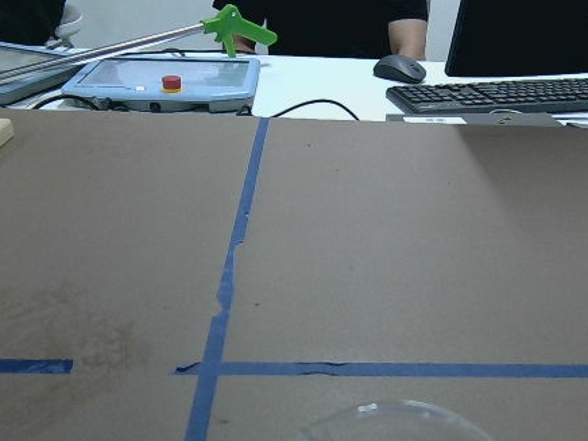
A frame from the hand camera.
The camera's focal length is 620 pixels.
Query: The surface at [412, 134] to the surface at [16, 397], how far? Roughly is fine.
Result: 460 millimeters
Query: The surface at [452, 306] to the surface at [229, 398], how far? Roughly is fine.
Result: 153 millimeters
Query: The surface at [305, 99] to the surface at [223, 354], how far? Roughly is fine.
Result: 787 millimeters
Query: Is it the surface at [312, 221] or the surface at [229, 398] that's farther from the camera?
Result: The surface at [312, 221]
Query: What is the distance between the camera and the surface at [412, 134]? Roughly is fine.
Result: 650 millimeters
